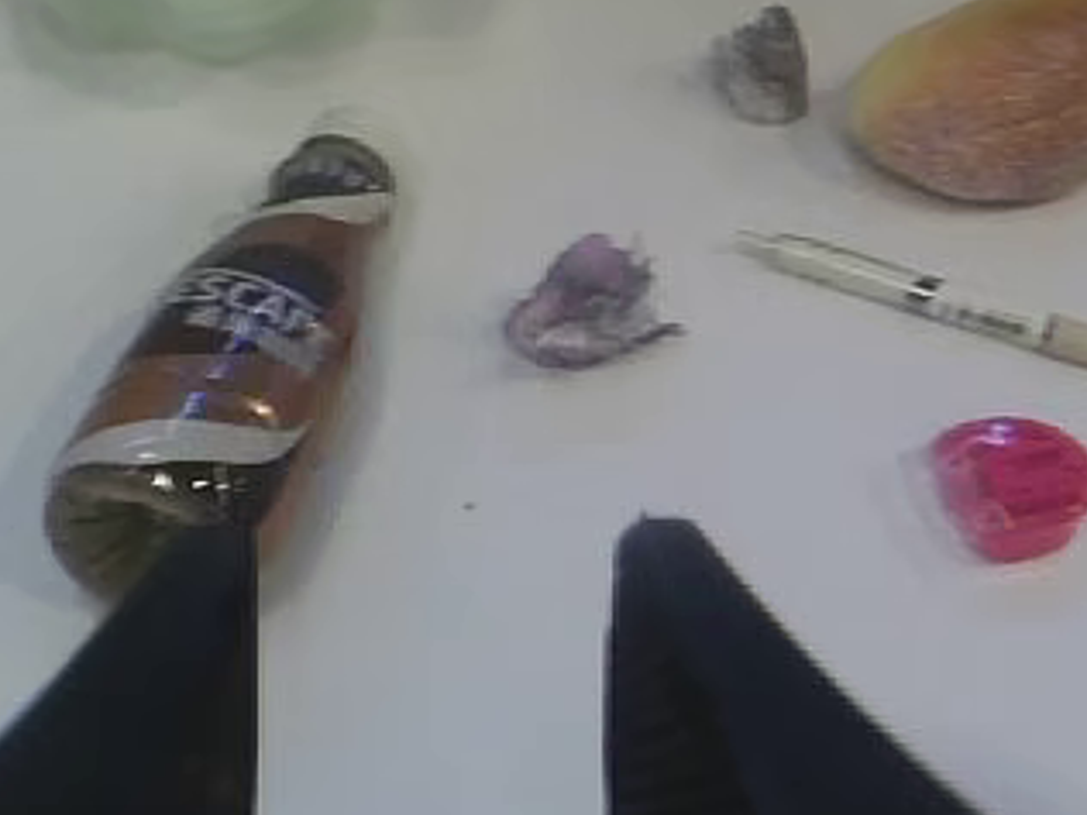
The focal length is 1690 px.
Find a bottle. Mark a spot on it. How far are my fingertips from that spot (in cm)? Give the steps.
Where the fingertips would meet: at (434, 642), depth ≈ 12.0 cm
Bottle: at (221, 390), depth ≈ 40.4 cm
Ahead = object depth − fingertip depth = 40.4 − 12.0 = 28.4 cm
Right of the fingertips ≈ -4.5 cm
Down from the fingertips ≈ 1.4 cm
Total distance = √(ahead² + right² + down²) = √(28.4² + (-4.5)² + 1.4²) = 28.8 cm
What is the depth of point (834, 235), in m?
0.55
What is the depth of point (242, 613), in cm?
10.7
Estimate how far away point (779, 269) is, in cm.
53.1
